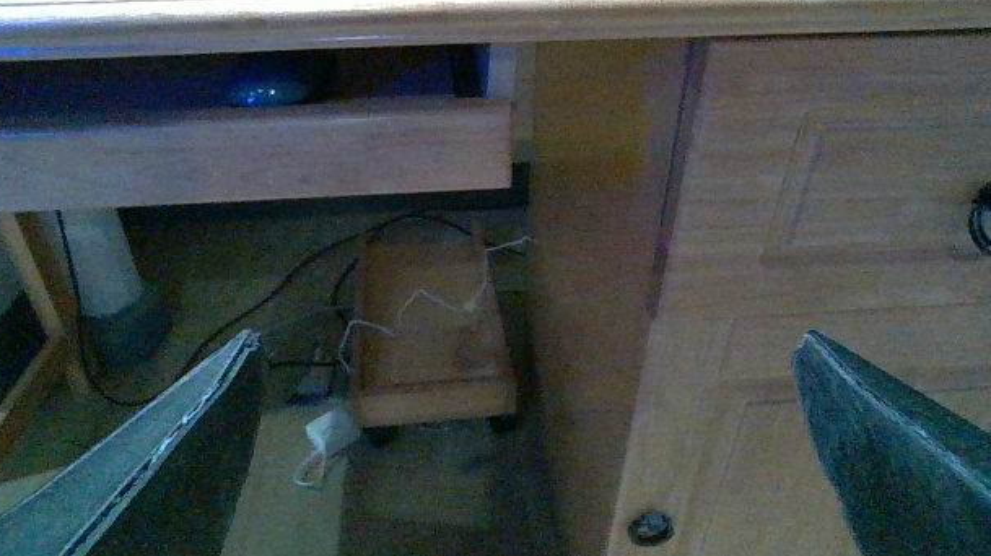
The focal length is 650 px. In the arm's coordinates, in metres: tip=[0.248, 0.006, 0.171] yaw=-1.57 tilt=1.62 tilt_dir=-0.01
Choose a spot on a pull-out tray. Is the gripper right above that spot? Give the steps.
Pull-out tray: at (228, 153)
Going straight down, the gripper lands at: (521, 371)
Offset right in the image ≈ -0.137 m
Offset up in the image ≈ 0.237 m
Image right, in the arm's axes = (cos(yaw), sin(yaw)) = (cos(-1.57), sin(-1.57)) = (0.001, -1.000)
Image up, in the arm's axes = (-sin(yaw), cos(yaw)) = (1.000, 0.001)
Move = offset right × image right + offset up × image up = -0.137 × (0.001, -1.000) + 0.237 × (1.000, 0.001) = (0.237, 0.137) m
Target = tip + move = (0.248, 0.006) + (0.237, 0.137) = (0.485, 0.143) m
Distance to move = √(0.237² + 0.137²) = 0.274 m
Lined up (within 0.02 m)? 0.274 ≥ 0.02, so no
